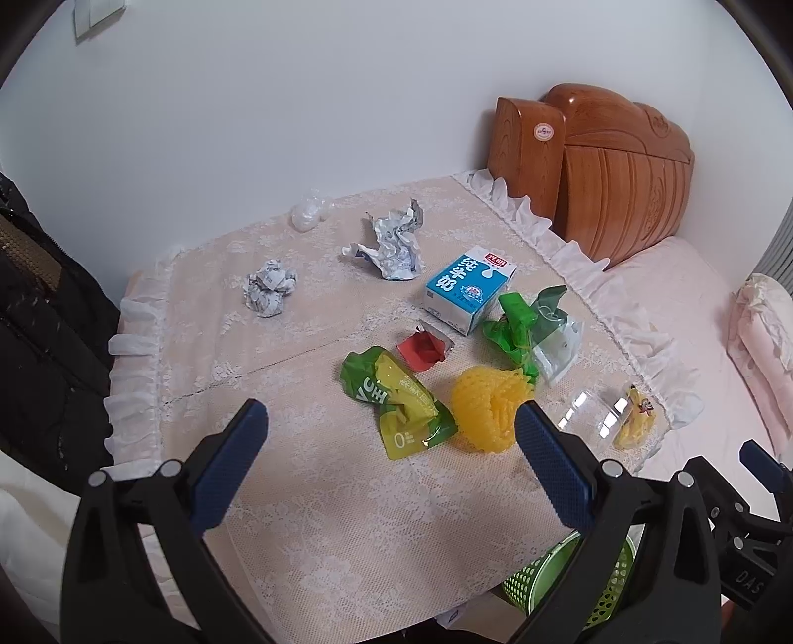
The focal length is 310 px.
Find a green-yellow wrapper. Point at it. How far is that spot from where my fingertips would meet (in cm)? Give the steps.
Where the fingertips would meet: pixel (390, 402), depth ≈ 13.1 cm
Green-yellow wrapper: pixel (414, 421), depth ≈ 25.9 cm
Ahead = object depth - fingertip depth = 25.9 - 13.1 = 12.8 cm
Right of the fingertips ≈ 2.1 cm
Down from the fingertips ≈ 5.2 cm
Total distance = √(ahead² + right² + down²) = √(12.8² + 2.1² + 5.2²) = 14.0 cm
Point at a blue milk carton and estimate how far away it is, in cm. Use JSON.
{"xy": [464, 292], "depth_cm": 31.9}
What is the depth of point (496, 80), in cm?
43.3
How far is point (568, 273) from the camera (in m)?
0.392
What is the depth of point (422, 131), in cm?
48.2
